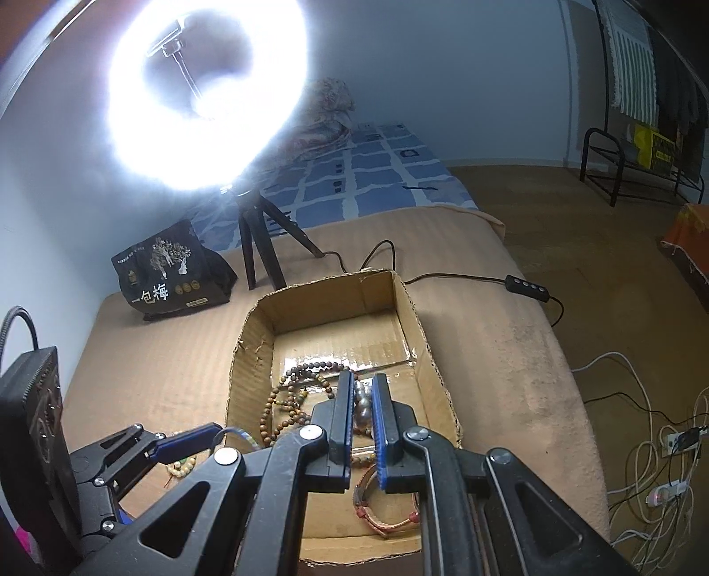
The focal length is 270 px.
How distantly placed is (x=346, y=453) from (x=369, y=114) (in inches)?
62.74

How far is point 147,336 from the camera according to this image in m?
0.412

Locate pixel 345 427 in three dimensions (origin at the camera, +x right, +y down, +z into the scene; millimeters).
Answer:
(-4, 39, 82)

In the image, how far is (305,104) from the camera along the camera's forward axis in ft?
2.551

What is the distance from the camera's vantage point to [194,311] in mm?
426

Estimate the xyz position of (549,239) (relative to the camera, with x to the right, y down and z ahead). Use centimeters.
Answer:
(75.6, -27.1, 85.5)

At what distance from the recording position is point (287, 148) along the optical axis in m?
0.908

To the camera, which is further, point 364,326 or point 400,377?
point 364,326

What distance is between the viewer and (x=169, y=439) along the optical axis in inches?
5.36

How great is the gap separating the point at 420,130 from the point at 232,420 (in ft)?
5.293

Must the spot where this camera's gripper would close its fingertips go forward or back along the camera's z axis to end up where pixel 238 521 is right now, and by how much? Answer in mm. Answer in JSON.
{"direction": "back", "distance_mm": 80}

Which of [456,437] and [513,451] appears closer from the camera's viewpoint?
[456,437]

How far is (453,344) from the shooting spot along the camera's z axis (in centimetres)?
28.3

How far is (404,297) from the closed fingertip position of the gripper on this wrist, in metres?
0.151

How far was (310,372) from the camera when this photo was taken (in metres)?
0.280

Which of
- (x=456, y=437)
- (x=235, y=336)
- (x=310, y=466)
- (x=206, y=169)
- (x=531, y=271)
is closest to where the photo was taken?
(x=310, y=466)

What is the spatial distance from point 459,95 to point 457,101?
0.041m

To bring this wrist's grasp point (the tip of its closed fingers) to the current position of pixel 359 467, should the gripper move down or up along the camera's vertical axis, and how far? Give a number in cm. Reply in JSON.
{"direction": "down", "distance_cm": 10.4}

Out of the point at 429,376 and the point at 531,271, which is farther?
the point at 531,271

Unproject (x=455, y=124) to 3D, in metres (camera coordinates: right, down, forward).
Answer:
(0.566, -1.056, 1.232)

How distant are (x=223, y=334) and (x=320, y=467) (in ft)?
1.173

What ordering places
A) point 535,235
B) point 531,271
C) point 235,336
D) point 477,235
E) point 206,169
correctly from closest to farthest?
1. point 206,169
2. point 235,336
3. point 477,235
4. point 531,271
5. point 535,235

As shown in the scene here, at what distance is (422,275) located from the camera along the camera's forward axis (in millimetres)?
363

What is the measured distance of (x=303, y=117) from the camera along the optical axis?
81.7 centimetres

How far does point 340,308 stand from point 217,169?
222 mm

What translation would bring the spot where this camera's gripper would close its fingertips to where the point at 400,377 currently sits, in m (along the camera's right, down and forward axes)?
(0.043, 0.033, 0.137)

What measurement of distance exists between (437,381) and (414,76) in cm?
155.7
